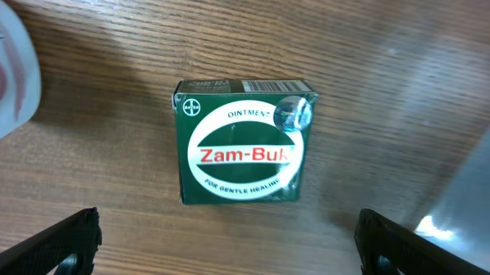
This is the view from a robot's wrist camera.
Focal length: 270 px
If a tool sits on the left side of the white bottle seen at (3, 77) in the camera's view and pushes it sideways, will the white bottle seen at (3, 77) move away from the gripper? No.
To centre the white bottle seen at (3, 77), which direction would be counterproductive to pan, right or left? Right.
